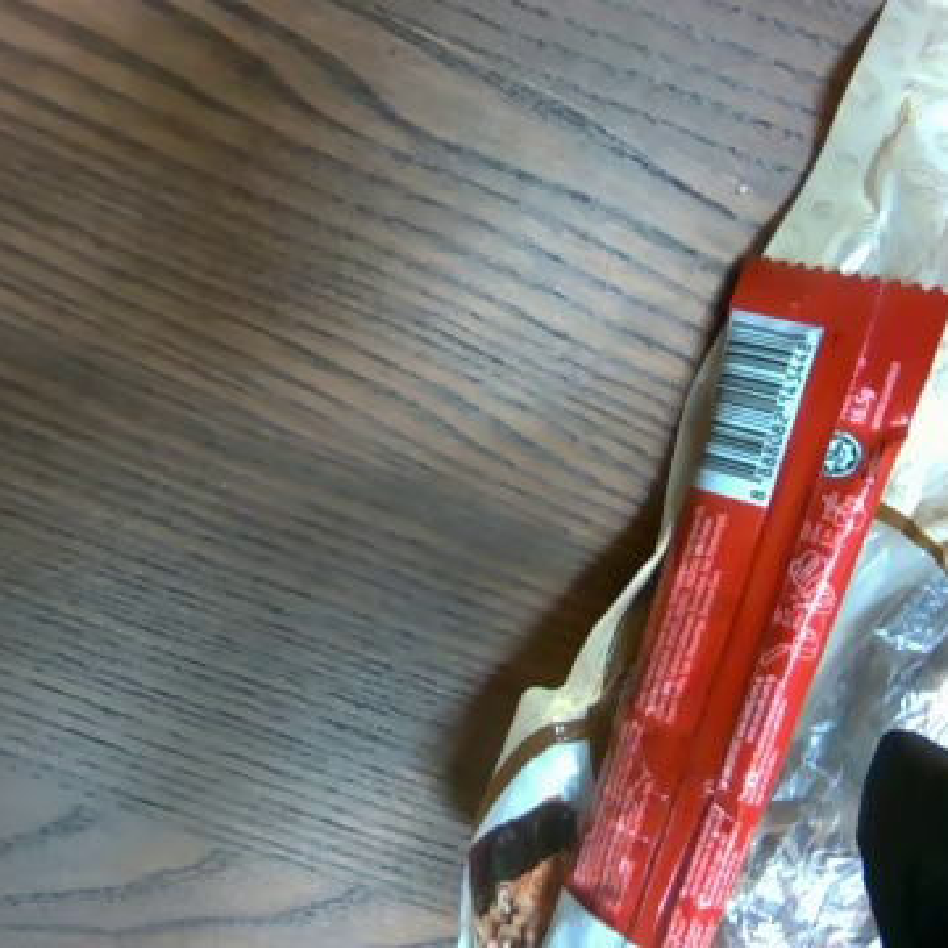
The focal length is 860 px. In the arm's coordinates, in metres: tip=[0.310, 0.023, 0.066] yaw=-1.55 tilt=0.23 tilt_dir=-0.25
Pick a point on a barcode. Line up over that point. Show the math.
Barcode: pixel (772, 343)
Spot straight below the gripper: (369, 558)
Gap right in the picture ≈ 0.070 m
Gap up in the picture ≈ 0.044 m
Picture right, in the arm's axes = (cos(yaw), sin(yaw)) = (cos(-1.55), sin(-1.55)) = (0.021, -1.000)
Picture up, in the arm's axes = (-sin(yaw), cos(yaw)) = (1.000, 0.021)
Move = gap right × picture right + gap up × picture up = 0.070 × (0.021, -1.000) + 0.044 × (1.000, 0.021) = (0.045, -0.069) m
New position = tip + move = (0.310, 0.023) + (0.045, -0.069) = (0.355, -0.046) m
Length of the move = √(0.045² + (-0.069)²) = 0.082 m
Lined up to begin with (within 0.02 m)? 0.082 ≥ 0.02, so no
